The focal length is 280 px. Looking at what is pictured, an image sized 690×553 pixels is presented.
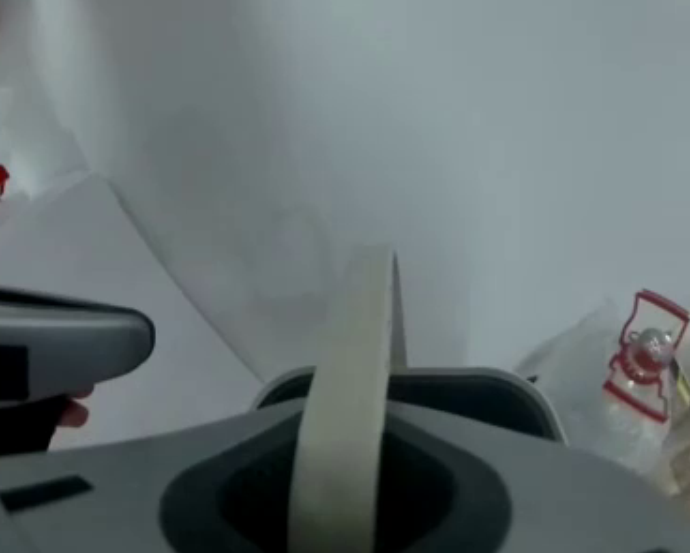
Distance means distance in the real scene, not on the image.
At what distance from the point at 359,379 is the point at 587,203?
41.9cm

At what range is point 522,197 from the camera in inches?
12.18

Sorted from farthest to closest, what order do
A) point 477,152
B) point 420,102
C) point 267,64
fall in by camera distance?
point 477,152 > point 420,102 > point 267,64

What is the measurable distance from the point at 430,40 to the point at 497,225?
0.778 feet

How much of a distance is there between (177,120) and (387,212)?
0.248m

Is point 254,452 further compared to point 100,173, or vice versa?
point 100,173

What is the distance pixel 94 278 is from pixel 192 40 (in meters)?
0.263

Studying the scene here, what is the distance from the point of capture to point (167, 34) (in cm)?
17.3

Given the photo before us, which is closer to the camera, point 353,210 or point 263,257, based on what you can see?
point 353,210

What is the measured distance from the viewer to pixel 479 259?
15.06 inches

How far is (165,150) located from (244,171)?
0.090 m

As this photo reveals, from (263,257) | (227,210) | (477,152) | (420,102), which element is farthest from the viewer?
(263,257)

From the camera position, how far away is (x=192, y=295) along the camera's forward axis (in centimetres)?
41.6

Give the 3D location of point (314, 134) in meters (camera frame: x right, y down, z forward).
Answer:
(-0.030, -0.139, 0.254)

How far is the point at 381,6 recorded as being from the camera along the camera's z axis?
17.4cm

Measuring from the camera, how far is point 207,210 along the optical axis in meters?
0.308

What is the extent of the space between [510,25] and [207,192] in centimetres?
35.1

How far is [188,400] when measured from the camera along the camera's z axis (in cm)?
37.8

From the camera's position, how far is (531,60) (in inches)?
7.82

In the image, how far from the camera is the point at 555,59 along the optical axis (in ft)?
0.636

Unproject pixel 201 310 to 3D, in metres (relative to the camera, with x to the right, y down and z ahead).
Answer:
(-0.239, 0.058, 0.441)

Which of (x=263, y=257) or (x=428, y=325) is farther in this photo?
(x=428, y=325)

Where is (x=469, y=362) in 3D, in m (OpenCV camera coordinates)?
(0.278, 0.195, 0.595)
